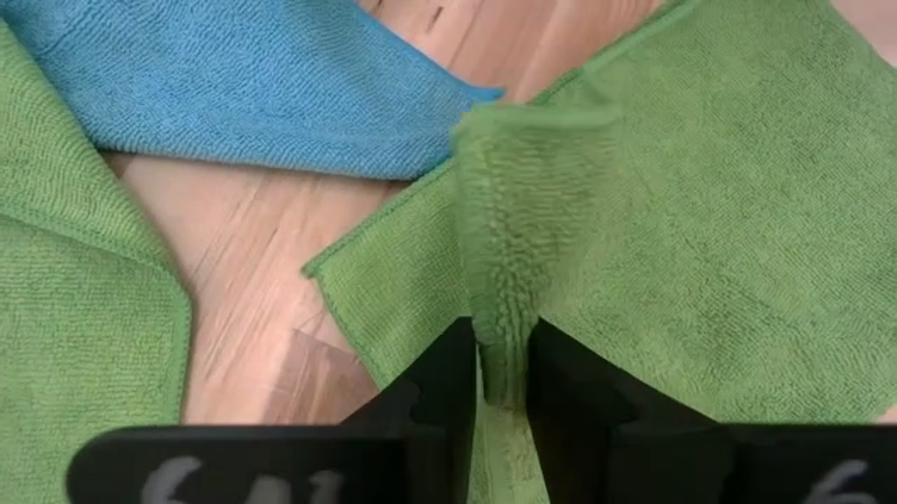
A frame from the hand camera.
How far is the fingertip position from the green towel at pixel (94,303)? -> approx 153 mm
